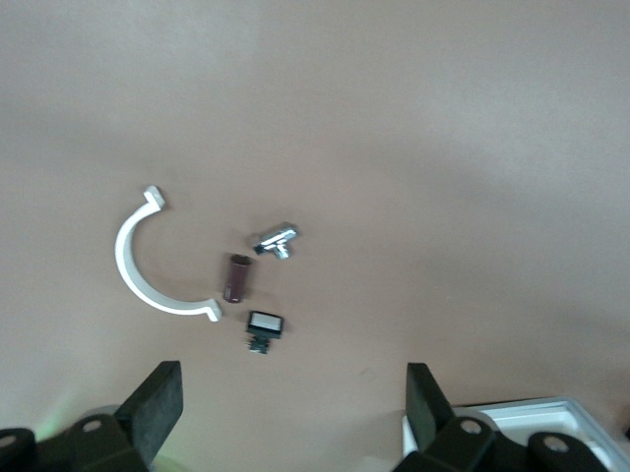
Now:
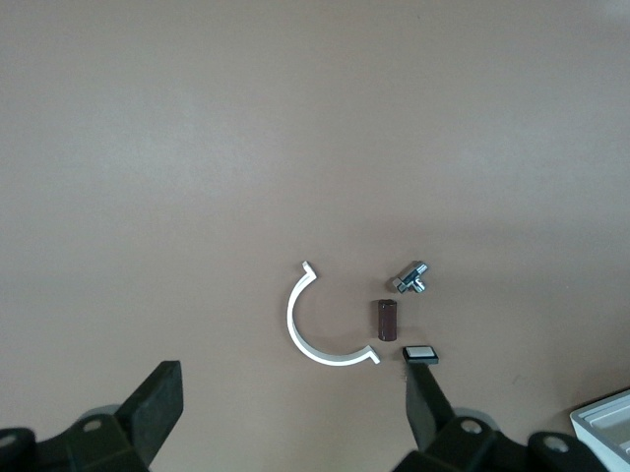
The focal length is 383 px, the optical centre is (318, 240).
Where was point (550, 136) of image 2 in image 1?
[490, 124]
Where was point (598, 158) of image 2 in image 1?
[532, 169]
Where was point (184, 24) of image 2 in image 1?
out of view
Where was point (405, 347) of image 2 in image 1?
[253, 312]
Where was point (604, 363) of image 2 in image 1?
[456, 380]
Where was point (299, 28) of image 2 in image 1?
out of view
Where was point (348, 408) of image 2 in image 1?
[177, 355]
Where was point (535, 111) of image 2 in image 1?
[482, 87]
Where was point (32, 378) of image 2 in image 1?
out of view
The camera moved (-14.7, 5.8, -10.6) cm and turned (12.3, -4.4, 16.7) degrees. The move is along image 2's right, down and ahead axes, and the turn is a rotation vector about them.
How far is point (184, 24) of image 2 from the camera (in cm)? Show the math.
Match in image 1: out of view, so can't triangulate
Estimated depth ≈ 54.8 cm
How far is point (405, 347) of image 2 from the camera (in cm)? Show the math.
Match in image 1: (253, 312)
Lens distortion: small
With the camera's turn undone = (253, 312) rotated by (-12.3, 4.4, -16.7) degrees = (316, 413)
Disparity in x = 316 - 405 = -89 px
Pixels from centre = 316 - 318 = -2 px
Depth = (focal length × move right - pixels from centre × move ahead) / disparity = (383 × (-14.7) - (-2) × (-10.6)) / (-89) = (-5630.1 - 21.2) / (-89) = -5651.3 / (-89) = 63.5 cm
